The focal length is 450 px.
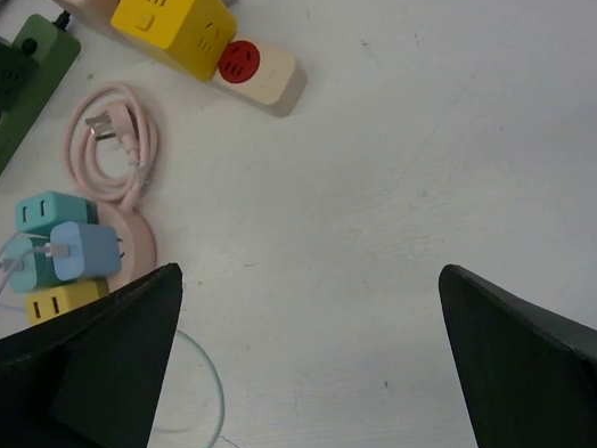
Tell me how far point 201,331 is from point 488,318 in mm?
309

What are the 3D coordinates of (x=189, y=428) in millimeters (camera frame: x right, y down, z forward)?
(-90, 169, 373)

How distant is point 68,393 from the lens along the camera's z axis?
3.33 inches

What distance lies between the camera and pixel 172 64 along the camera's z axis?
367mm

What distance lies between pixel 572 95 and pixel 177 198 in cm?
32.6

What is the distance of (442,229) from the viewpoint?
33.2cm

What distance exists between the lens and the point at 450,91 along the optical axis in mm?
343

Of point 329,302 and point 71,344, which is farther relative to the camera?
point 329,302

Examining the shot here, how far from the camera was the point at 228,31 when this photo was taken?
0.357 meters

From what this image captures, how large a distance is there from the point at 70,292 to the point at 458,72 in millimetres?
339

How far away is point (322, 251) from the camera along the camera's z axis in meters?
0.357

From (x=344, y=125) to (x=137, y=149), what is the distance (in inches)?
7.28

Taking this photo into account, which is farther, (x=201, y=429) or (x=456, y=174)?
(x=201, y=429)

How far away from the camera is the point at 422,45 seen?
354 mm

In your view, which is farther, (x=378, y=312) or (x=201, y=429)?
(x=201, y=429)

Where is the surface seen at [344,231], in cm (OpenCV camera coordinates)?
(3.7, 0.6, 35.4)

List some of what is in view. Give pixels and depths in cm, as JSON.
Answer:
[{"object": "teal socket cubes", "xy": [49, 214], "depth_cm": 34.3}, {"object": "pale blue plug", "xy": [83, 251], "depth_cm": 33.7}]

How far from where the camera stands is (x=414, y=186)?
342 millimetres
